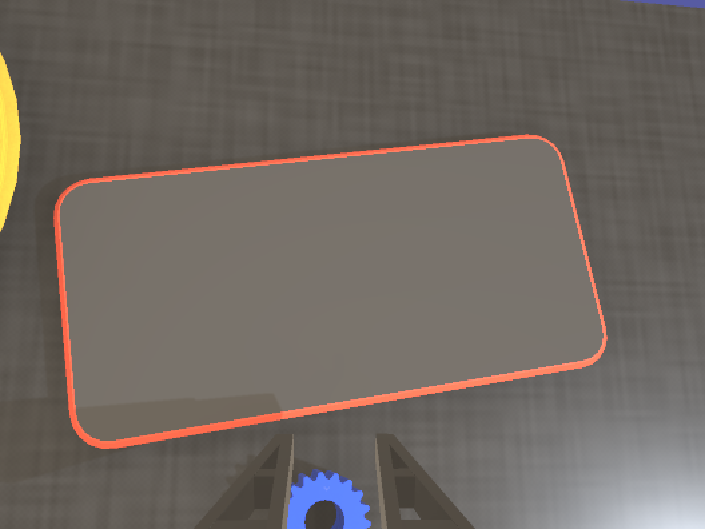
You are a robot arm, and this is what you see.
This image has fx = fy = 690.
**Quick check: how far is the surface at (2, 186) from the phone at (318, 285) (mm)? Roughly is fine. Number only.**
91

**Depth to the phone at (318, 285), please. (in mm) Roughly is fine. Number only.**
203

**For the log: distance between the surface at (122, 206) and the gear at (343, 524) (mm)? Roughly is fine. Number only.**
109

